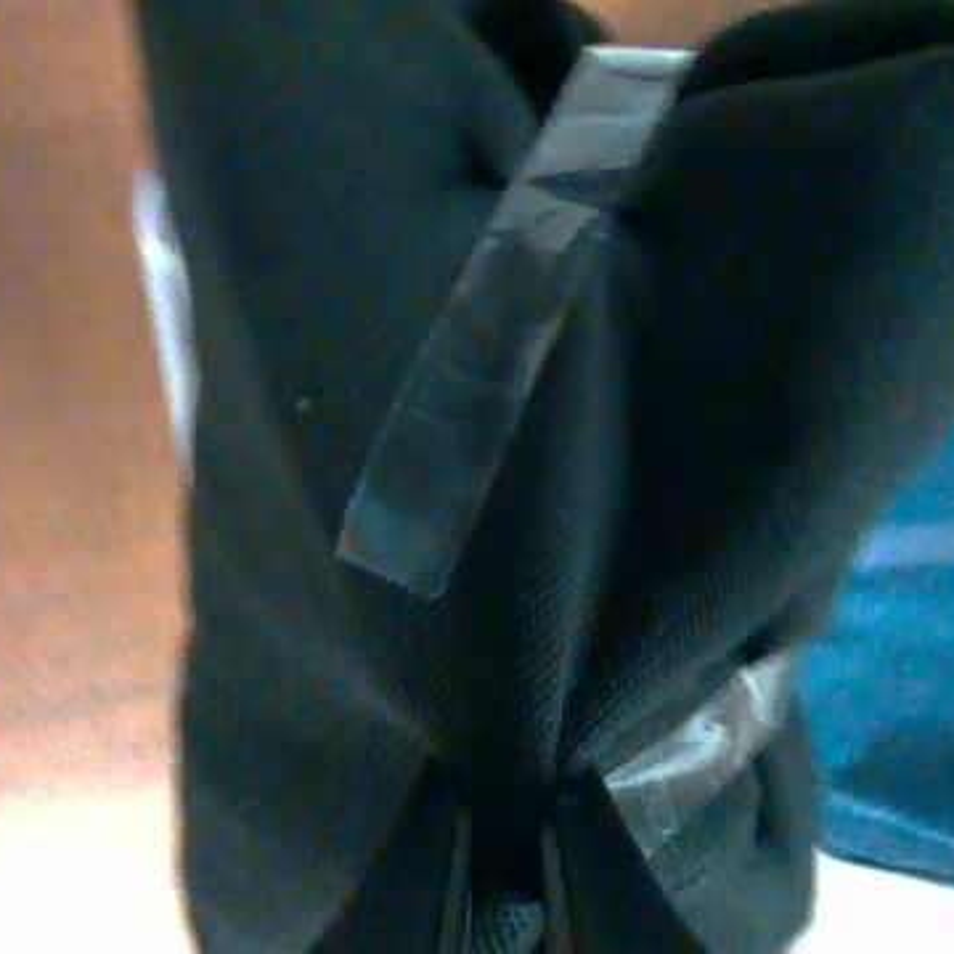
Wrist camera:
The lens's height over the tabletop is 361 mm.
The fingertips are 269 mm off the tabletop.
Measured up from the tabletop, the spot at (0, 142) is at 0 mm.
